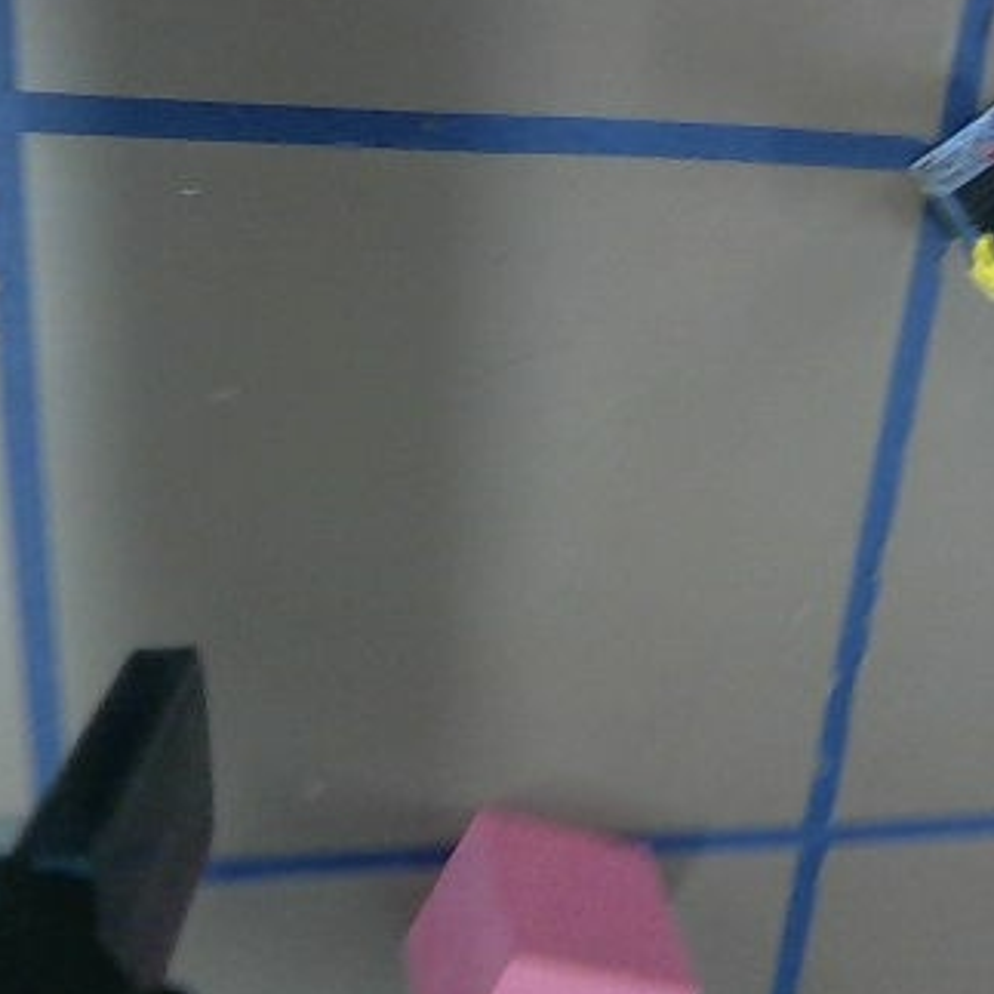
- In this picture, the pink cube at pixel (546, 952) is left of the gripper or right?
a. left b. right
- a
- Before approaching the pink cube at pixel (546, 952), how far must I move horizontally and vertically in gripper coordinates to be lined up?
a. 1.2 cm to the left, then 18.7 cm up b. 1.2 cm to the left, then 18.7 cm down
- b
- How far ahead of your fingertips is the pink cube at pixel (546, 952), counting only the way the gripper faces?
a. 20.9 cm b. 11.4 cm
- a
